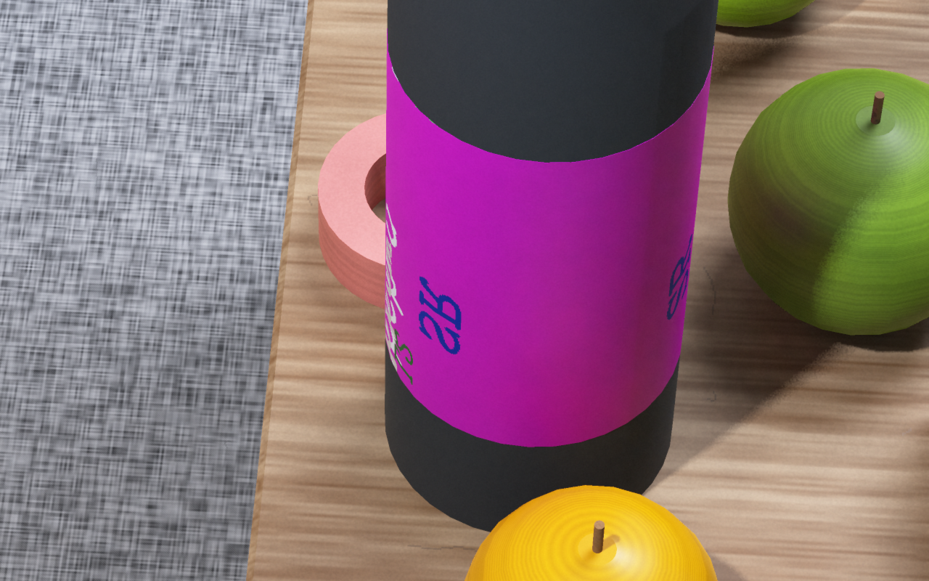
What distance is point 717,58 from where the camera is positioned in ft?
3.531

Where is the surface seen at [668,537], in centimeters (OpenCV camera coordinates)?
(4.9, 5.9, 90.8)

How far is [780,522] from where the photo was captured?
978 millimetres

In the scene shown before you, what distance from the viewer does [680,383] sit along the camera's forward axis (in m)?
1.005

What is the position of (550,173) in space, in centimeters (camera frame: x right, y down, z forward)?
(2.0, -2.6, 85.8)

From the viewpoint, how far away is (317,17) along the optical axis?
1.083 meters

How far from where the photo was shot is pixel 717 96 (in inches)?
42.03

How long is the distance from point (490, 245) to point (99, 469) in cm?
92.8

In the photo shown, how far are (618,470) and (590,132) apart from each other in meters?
0.140

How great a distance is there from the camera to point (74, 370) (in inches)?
71.79

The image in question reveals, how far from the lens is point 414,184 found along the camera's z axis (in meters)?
0.886

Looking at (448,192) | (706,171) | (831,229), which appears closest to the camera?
(448,192)

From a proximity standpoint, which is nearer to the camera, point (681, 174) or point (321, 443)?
point (681, 174)

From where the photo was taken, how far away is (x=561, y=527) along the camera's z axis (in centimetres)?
90.5

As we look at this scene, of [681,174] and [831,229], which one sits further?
[831,229]

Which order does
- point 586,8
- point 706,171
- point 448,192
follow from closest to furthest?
point 586,8
point 448,192
point 706,171

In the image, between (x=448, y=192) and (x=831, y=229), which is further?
(x=831, y=229)

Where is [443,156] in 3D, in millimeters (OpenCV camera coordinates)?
(-5, -31, 867)

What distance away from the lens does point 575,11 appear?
2.697 feet

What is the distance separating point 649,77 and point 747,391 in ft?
0.594

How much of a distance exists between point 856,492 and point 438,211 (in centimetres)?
16.3

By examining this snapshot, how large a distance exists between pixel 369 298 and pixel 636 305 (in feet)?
0.419

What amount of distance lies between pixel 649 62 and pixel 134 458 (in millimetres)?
983
